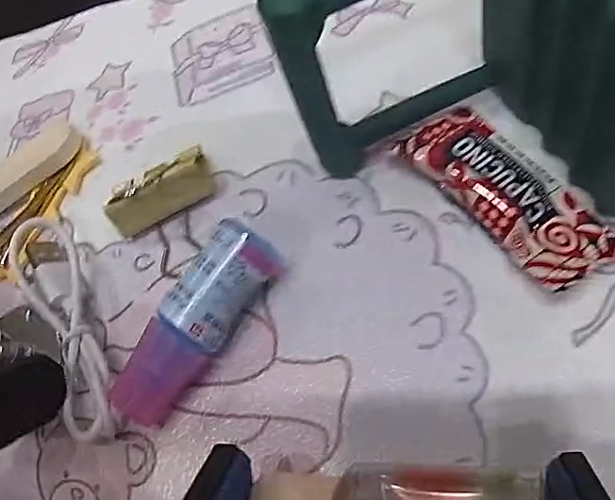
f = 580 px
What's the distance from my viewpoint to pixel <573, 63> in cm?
11.4 cm.
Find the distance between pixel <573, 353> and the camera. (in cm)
12.8 cm.
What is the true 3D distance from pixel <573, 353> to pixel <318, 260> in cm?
7.0 cm.
